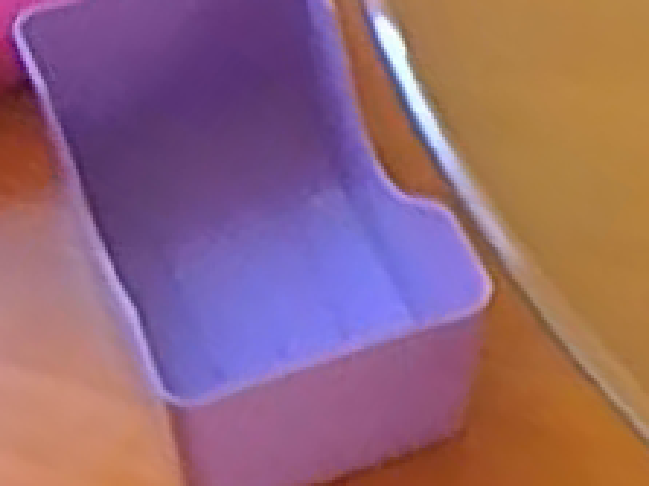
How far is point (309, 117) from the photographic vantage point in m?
0.522

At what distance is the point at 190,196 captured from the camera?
524 mm

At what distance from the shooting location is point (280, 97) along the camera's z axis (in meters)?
0.522

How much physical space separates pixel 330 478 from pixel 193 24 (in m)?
0.135

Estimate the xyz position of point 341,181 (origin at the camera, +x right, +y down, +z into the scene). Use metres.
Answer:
(0.005, -0.018, 0.519)

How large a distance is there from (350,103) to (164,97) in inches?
2.13

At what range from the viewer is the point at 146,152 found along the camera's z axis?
522mm

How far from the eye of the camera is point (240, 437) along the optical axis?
0.453m

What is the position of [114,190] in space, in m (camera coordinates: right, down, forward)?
(-0.060, -0.015, 0.520)

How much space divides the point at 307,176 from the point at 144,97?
5.2 centimetres

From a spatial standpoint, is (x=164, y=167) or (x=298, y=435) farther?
(x=164, y=167)

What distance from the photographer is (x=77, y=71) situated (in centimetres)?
51.1

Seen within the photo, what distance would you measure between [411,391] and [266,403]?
41mm

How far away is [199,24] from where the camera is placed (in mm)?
517

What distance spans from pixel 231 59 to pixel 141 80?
0.087 feet

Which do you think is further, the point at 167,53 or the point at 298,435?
the point at 167,53

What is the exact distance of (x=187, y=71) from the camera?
0.521 meters

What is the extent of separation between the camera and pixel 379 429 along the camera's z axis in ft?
1.557

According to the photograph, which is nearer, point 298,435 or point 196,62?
point 298,435

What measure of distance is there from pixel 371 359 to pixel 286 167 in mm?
94

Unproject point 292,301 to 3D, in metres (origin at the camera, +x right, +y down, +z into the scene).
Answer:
(-0.009, 0.017, 0.516)
